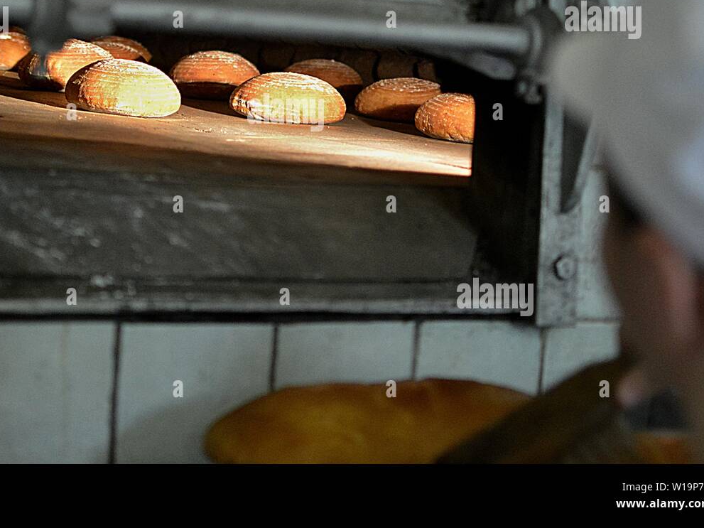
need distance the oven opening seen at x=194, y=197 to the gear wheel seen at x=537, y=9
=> roughly 0.47m
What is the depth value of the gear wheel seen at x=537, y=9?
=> roughly 1.74m
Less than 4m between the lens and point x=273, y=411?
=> yes
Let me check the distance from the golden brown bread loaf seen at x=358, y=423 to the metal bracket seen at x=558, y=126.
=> roughly 0.47m
